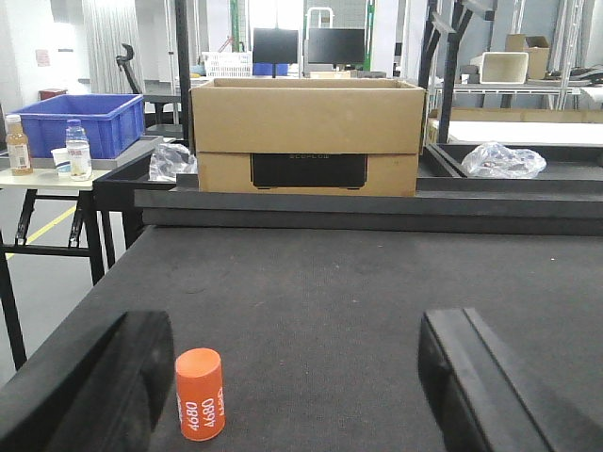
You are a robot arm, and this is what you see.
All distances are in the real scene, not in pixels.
<question>how far point (x=421, y=199) from point (x=156, y=238)</question>
<answer>547 millimeters</answer>
<question>Between point (x=490, y=419) and point (x=115, y=157), which is nearer the lens?</question>
<answer>Point (x=490, y=419)</answer>
<question>How far is point (x=494, y=358) located from point (x=490, y=419)?</question>
<answer>17 millimeters</answer>
<question>Depth to point (x=566, y=220), please.</question>
<answer>965 millimeters</answer>
<question>distance from camera to point (x=156, y=238)?</question>
<answer>956 millimeters</answer>
<question>Point (x=421, y=199) is how far from the camera?</question>
<answer>960 millimeters</answer>
